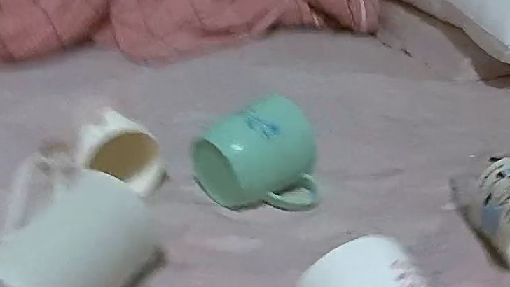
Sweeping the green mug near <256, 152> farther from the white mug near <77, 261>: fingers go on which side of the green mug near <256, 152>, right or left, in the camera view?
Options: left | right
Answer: left
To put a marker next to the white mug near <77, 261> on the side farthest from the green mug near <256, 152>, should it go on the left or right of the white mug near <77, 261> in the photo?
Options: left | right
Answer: left
